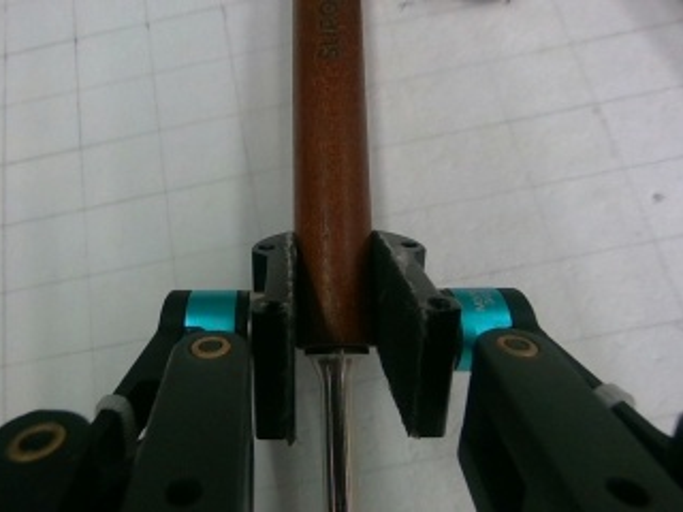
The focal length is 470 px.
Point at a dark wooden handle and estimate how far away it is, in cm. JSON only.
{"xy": [331, 120], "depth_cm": 9.6}
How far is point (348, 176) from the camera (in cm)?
9.4
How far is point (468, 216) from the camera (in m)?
0.119
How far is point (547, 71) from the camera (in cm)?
12.8
